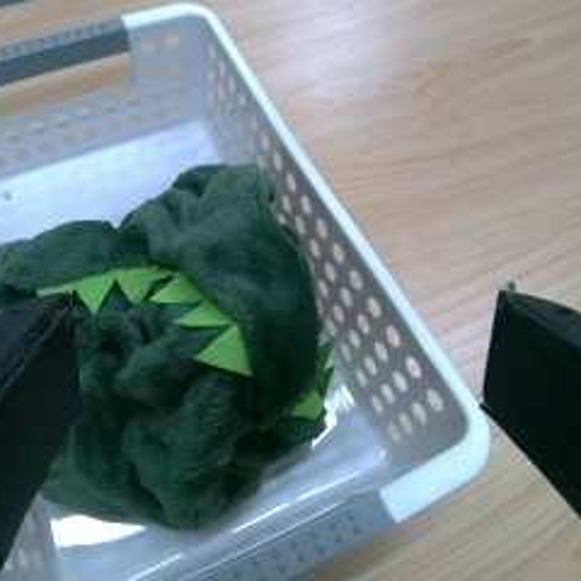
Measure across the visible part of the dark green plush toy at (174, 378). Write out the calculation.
Real size ≈ 12.5 cm
Edge pixels: (125, 221), (218, 516)
Size in the image = √((218 − 125)² + (516 − 221)²) = 309 px
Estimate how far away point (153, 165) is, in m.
0.318
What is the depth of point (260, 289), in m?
0.165
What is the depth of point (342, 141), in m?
0.335
